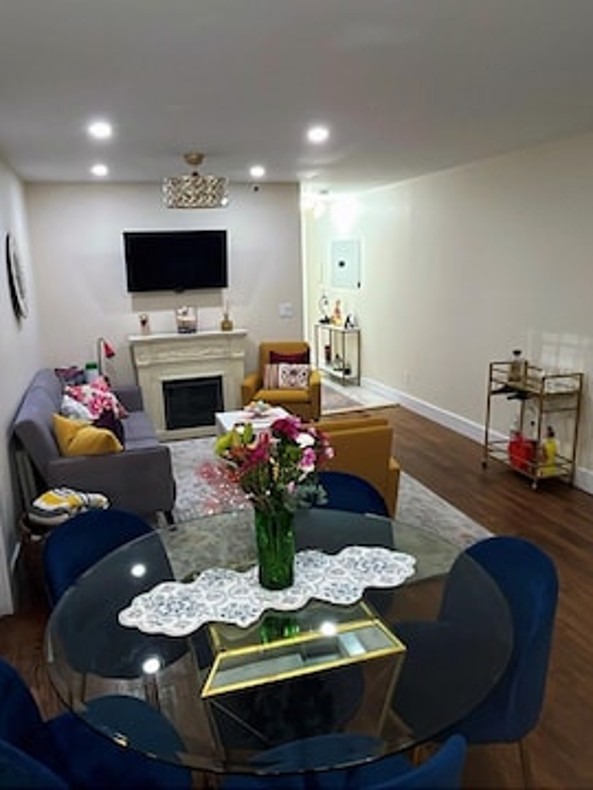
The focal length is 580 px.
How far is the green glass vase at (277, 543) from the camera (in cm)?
186.5
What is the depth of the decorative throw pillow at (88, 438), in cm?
338.5
